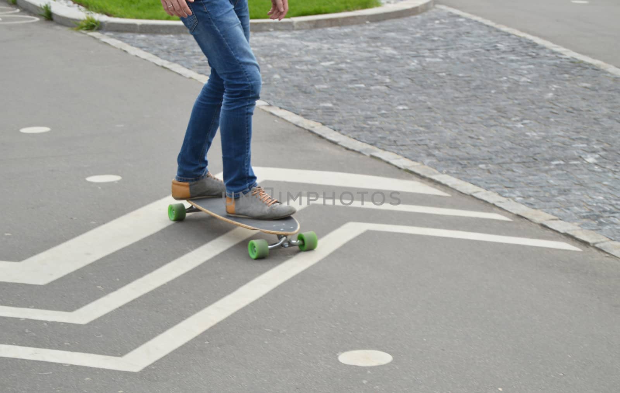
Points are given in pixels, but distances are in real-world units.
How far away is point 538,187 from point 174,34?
6.61m

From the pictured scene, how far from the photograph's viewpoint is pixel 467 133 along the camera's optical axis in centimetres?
683

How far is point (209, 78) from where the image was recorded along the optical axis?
15.1 feet

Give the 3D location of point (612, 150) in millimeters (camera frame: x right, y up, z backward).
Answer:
(2345, 353, -6441)

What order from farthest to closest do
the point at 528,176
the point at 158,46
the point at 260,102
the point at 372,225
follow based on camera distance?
1. the point at 158,46
2. the point at 260,102
3. the point at 528,176
4. the point at 372,225

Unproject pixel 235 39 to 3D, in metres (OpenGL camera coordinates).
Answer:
(-0.37, 0.78, -4.16)

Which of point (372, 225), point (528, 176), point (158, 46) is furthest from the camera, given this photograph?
point (158, 46)

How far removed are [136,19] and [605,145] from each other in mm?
6970

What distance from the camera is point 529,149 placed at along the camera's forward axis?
6.44 meters

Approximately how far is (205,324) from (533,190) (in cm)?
282

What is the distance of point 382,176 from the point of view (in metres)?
5.75

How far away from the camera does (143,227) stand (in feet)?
15.4

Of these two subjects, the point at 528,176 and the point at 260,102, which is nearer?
the point at 528,176

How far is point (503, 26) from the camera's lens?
12.0 m

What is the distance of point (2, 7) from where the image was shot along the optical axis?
43.5 ft

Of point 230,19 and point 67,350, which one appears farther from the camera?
point 230,19

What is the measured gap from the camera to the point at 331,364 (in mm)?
3227

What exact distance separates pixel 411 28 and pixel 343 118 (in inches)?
193

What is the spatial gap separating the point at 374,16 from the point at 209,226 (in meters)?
8.20

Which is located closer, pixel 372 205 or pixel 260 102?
pixel 372 205

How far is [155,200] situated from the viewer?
5.14 meters

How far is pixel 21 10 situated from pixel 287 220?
1003 centimetres

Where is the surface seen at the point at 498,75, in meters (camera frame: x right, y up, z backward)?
(2.04, 1.32, -9.04)
